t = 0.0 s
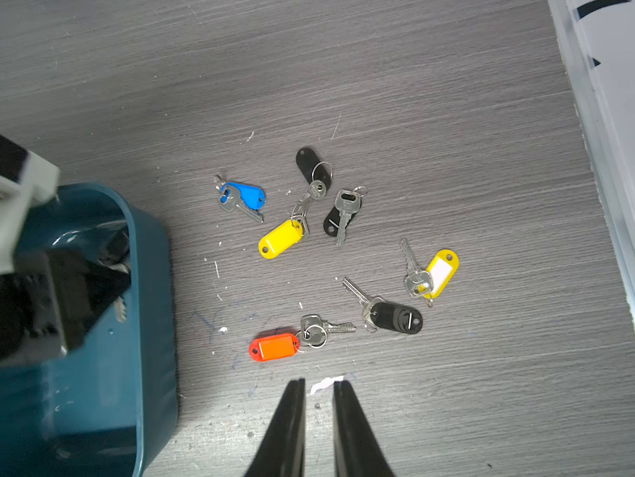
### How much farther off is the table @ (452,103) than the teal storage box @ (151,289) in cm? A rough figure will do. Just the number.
4

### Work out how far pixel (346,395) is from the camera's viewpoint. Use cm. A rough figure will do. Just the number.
9

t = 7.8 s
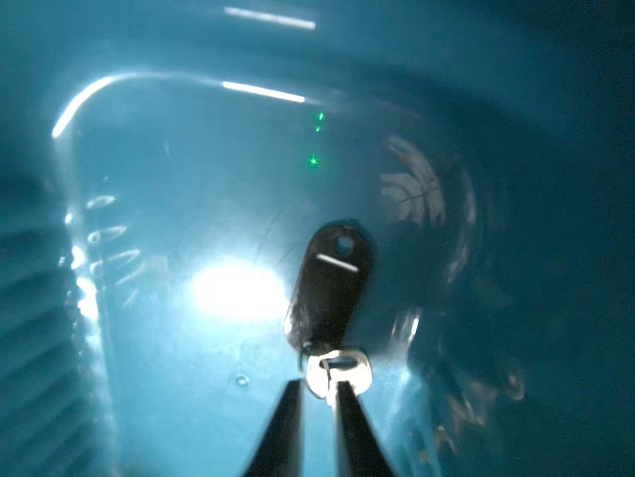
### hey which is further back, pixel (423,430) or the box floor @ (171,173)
pixel (423,430)

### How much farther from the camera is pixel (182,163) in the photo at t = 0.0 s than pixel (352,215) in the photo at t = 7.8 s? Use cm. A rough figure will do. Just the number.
22

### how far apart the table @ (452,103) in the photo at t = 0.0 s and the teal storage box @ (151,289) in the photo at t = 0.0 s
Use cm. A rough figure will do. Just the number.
33

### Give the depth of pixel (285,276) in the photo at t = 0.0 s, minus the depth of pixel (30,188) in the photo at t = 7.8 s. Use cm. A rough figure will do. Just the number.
19

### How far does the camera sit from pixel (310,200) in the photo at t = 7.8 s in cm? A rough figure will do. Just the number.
8

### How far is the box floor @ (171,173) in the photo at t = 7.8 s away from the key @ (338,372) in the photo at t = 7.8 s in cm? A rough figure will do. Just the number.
9

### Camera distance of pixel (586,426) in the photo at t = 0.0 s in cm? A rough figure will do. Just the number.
22

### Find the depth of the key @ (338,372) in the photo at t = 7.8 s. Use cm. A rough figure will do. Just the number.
10

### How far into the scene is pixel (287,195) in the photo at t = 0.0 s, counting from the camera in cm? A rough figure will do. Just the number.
28

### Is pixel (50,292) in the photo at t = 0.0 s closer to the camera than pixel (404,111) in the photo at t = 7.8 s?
No

